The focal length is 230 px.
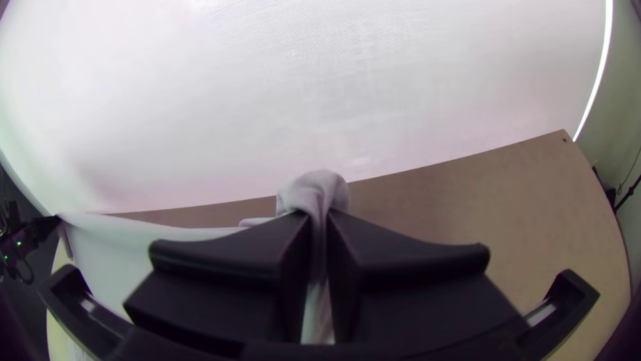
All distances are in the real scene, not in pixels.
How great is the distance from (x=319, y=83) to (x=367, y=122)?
0.064 meters

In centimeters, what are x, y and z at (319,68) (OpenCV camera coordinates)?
(0.0, -7.1, 18.5)

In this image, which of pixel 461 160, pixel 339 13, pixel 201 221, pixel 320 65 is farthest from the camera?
pixel 201 221

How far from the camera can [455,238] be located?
0.161 meters

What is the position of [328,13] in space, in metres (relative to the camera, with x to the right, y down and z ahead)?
(0.007, -0.106, 0.153)

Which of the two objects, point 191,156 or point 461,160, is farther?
point 191,156

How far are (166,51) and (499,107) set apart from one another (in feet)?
1.204

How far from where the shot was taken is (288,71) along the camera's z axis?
185 millimetres

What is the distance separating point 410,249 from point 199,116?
222mm

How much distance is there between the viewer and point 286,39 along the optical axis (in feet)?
0.543

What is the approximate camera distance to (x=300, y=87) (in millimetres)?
197

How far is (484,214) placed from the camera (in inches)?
6.49

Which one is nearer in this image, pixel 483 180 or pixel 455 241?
pixel 455 241

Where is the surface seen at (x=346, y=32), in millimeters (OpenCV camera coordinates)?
(21, -95, 164)

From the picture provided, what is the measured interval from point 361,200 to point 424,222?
0.063m

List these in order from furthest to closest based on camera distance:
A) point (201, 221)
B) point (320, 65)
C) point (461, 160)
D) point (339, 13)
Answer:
point (201, 221) → point (461, 160) → point (320, 65) → point (339, 13)

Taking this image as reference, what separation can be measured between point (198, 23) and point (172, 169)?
19.0 cm

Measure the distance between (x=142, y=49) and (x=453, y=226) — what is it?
12.79 inches

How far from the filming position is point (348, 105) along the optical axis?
0.694 feet

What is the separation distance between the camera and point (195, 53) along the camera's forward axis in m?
0.164

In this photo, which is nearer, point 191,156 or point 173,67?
point 173,67

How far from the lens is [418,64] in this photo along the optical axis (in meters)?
0.184

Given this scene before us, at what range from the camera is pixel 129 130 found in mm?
208
